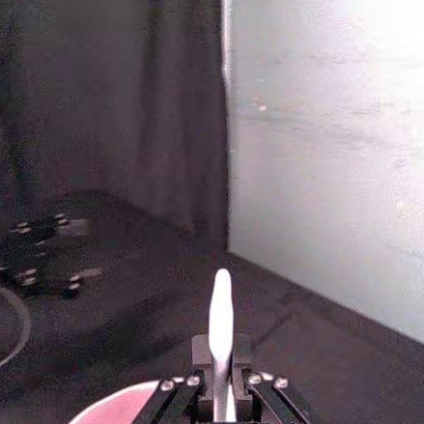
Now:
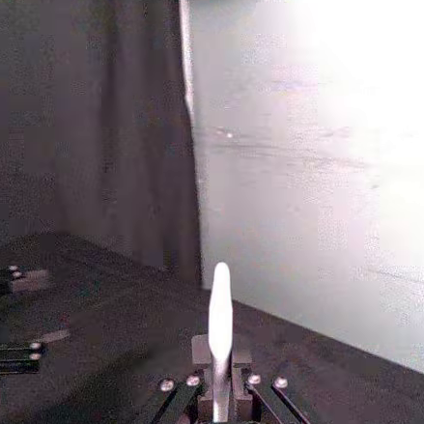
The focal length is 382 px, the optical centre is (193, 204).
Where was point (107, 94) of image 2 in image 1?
[149, 62]
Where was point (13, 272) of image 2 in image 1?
[59, 219]
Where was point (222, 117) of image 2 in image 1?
[257, 88]
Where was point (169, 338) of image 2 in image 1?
[187, 287]
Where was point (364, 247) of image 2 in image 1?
[384, 224]
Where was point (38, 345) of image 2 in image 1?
[78, 277]
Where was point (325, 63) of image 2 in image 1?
[361, 39]
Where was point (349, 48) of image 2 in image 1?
[386, 26]
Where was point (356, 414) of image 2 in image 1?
[340, 363]
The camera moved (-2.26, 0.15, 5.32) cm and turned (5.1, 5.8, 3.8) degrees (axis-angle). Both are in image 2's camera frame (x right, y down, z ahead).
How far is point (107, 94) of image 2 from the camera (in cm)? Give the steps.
In image 1: (149, 62)
Lens distortion: small
With the camera's turn undone = (149, 62) rotated by (-5.1, -5.8, -3.8) degrees = (103, 102)
Parallax in y = 102 − 94 = 8 px, too small to triangulate
Estimated depth ≈ 79.9 cm
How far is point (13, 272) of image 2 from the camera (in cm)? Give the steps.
In image 1: (59, 219)
Lens distortion: small
With the camera's turn undone = (59, 219) rotated by (-5.1, -5.8, -3.8) degrees = (15, 265)
Parallax in y = 265 − 272 = -7 px, too small to triangulate
Estimated depth ≈ 36.6 cm
